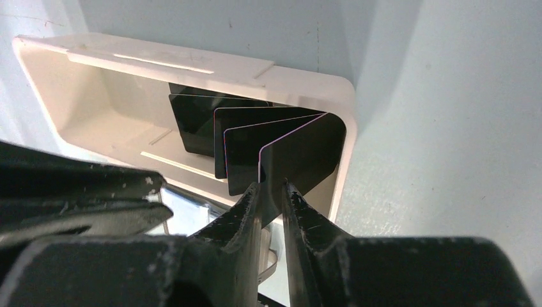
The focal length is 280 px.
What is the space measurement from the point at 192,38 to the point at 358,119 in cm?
14.3

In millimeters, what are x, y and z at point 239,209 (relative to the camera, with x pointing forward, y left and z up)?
(102, 12, -20)

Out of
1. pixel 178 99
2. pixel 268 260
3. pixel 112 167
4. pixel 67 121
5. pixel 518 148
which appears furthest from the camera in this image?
pixel 268 260

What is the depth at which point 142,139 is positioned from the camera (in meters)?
0.262

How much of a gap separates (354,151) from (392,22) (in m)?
0.091

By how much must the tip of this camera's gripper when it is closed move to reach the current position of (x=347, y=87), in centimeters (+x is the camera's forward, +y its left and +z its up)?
(2.4, -4.7, 5.9)

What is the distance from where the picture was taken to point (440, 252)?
0.033 meters

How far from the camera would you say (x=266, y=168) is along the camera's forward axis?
145 millimetres

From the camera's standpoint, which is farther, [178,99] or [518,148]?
[178,99]

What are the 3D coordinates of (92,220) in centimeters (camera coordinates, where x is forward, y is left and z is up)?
(11.4, 7.6, -2.8)

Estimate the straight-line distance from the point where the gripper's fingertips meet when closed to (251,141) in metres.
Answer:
0.037

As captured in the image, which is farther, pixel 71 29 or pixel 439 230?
pixel 71 29

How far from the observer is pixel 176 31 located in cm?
22.0

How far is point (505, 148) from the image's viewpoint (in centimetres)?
16.6

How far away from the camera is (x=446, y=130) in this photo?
0.175 m

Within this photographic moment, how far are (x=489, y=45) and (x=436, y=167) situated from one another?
8.1 cm

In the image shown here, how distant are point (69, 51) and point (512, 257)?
35.4cm

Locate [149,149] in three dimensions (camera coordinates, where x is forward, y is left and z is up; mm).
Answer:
(247, 111, 4)

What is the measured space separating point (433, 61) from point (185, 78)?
0.144 m

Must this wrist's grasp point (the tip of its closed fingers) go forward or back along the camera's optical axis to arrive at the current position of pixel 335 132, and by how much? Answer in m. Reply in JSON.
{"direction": "forward", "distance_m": 0.027}

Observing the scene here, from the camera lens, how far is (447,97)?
16.5 centimetres

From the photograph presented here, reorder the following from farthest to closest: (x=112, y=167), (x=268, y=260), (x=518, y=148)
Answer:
(x=268, y=260) > (x=518, y=148) > (x=112, y=167)

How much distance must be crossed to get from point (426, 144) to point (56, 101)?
0.313 m

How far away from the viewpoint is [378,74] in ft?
0.572

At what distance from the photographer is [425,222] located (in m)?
0.216

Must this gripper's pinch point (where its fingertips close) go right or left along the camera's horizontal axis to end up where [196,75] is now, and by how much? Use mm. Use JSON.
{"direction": "left", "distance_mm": 44}

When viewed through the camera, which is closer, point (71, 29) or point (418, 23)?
point (418, 23)
